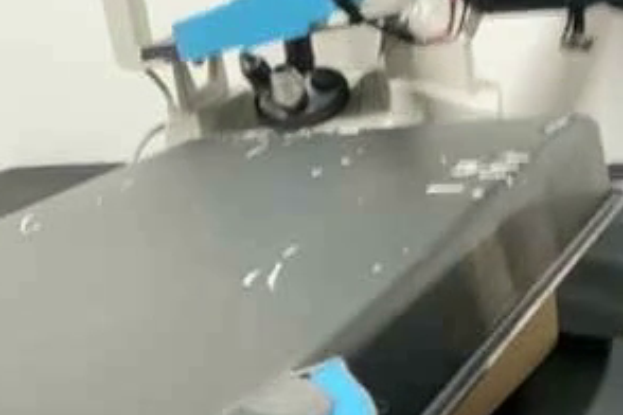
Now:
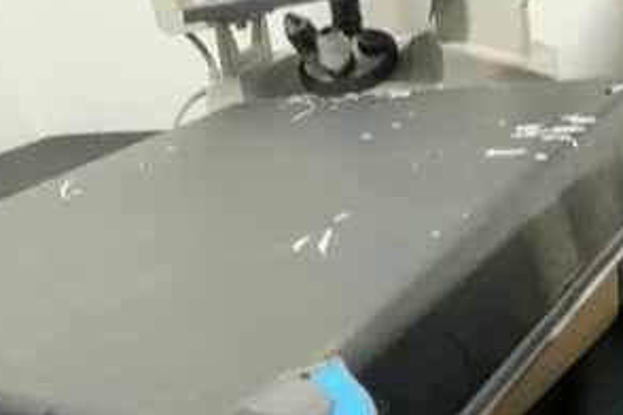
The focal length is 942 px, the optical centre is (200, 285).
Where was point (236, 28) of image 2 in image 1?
[193, 65]
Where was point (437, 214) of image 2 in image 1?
[380, 250]
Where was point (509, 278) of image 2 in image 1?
[447, 310]
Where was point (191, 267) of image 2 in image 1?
[147, 302]
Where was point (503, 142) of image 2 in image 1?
[444, 179]
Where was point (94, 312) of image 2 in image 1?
[52, 346]
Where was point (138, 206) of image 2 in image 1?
[96, 241]
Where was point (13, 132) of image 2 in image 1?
out of view
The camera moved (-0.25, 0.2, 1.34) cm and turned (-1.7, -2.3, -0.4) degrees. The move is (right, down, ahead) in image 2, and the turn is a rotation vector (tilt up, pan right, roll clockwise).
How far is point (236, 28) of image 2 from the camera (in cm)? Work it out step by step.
In image 1: (193, 65)
Lens distortion: small
With the camera's turn undone = (193, 65) rotated by (1.7, 2.3, 0.4) degrees = (233, 35)
Disparity in y = 35 − 28 = 7 px, too small to triangulate
Depth by eye ≈ 70.2 cm
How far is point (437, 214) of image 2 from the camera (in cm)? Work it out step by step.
In image 1: (380, 250)
Lens distortion: small
With the camera's turn undone = (380, 250) rotated by (1.7, 2.3, 0.4) degrees = (420, 223)
Disparity in x = 420 − 437 = -17 px
Pixels from centre = 420 − 200 = 220 px
Depth = (focal length × move right − pixels from centre × move ahead) / disparity = (942 × (-0.25) − 220 × 1.34) / (-17) = (-235.5 − 294.8) / (-17) = -530.3 / (-17) = 31.2 cm
